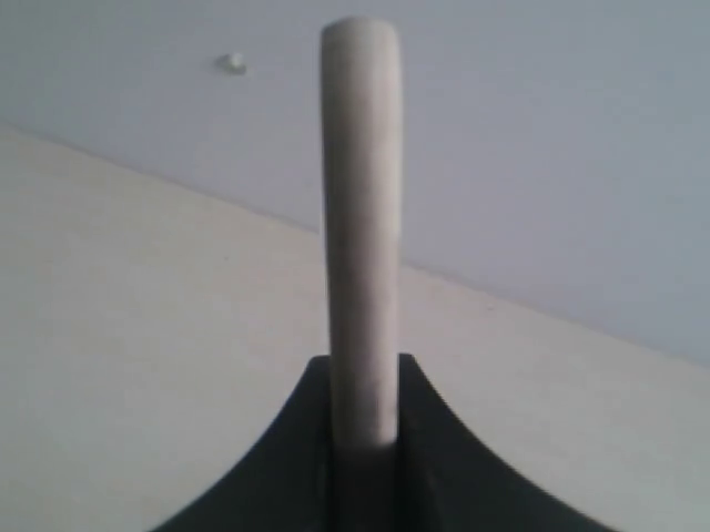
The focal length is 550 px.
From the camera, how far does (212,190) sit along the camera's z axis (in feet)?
1.66

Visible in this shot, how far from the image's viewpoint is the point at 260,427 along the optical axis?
342 millimetres

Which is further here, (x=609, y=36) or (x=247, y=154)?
(x=247, y=154)

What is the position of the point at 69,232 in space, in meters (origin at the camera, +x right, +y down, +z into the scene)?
(-0.217, -0.010, 0.421)

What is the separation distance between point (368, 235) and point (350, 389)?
2.5cm

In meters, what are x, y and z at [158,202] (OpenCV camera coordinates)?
(-0.172, -0.038, 0.483)

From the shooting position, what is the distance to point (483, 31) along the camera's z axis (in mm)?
391

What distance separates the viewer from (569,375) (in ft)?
1.56

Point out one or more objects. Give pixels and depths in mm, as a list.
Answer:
- pale wooden handle (362, 221): 74 mm

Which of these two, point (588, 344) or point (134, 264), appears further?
point (588, 344)

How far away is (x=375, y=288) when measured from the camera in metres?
0.08

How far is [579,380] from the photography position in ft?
1.56

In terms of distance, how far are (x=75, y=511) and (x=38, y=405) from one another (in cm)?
6.8

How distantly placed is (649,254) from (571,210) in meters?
0.08

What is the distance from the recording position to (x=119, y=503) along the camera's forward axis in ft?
0.93

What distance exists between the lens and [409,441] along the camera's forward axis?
8.5 cm

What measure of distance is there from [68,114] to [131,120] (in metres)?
0.06

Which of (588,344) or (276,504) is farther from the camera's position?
(588,344)
